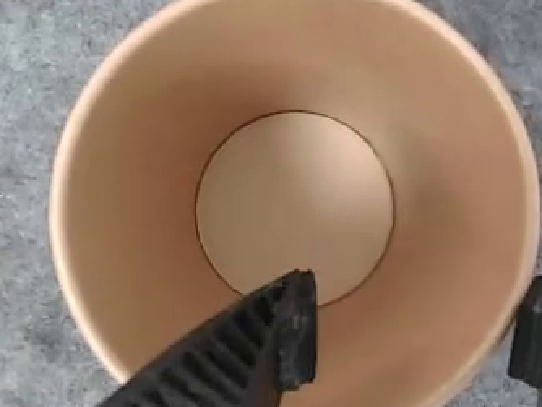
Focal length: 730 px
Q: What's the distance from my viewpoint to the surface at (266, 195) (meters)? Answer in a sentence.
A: From where the picture was taken, the surface at (266, 195) is about 0.197 m away.
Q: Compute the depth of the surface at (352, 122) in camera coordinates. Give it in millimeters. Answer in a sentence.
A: The surface at (352, 122) sits 187 mm from the camera.
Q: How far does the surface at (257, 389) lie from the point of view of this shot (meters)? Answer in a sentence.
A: The estimated depth of the surface at (257, 389) from the camera is 0.105 m.
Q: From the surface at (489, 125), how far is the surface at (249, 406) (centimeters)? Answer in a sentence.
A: The segment joining the surface at (489, 125) and the surface at (249, 406) has a length of 6.5 cm.
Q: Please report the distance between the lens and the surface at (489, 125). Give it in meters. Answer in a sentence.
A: The distance from the camera to the surface at (489, 125) is 0.128 m.
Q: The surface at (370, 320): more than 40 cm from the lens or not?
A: No
